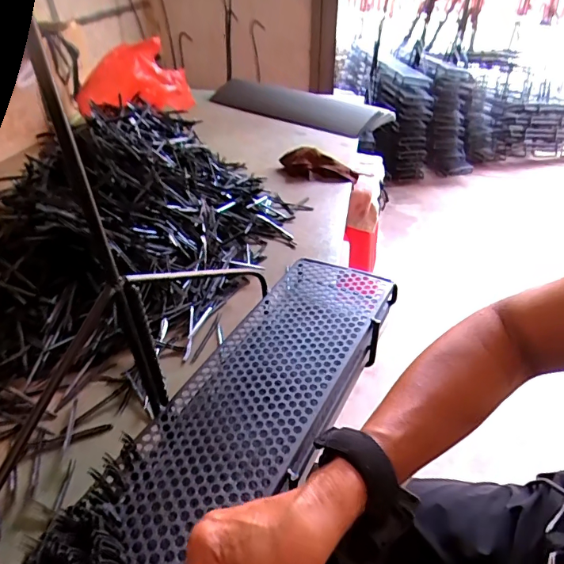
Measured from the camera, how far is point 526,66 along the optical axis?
238.8 cm

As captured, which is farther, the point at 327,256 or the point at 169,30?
the point at 169,30

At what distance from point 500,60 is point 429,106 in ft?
2.95

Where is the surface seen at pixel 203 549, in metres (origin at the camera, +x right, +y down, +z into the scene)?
(-0.045, 0.155, 0.258)

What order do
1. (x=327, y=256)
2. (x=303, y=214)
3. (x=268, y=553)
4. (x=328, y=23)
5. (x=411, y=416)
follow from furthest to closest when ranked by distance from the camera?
(x=328, y=23)
(x=303, y=214)
(x=327, y=256)
(x=411, y=416)
(x=268, y=553)

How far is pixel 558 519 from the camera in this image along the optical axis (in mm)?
403

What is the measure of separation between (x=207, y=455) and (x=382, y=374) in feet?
3.25

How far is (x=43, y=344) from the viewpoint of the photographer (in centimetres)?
59.9

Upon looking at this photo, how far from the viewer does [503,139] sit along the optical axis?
226.3 centimetres

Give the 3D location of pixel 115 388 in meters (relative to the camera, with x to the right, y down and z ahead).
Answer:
(-0.210, 0.134, 0.560)

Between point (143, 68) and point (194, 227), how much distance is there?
659 mm

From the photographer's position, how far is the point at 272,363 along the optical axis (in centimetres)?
48.8

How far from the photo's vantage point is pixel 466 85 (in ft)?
6.32

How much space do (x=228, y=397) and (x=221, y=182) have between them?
0.59m

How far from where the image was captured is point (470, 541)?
1.454 feet

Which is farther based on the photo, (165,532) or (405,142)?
(405,142)

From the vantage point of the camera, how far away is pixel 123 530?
354 millimetres

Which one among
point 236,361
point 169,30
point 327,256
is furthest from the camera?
point 169,30

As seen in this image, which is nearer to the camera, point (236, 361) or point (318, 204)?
point (236, 361)

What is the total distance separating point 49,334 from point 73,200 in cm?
19.2

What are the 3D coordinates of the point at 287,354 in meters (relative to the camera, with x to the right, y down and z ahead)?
(0.006, 0.081, 0.497)

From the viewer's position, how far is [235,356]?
0.50 meters

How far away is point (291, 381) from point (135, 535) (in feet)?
0.64
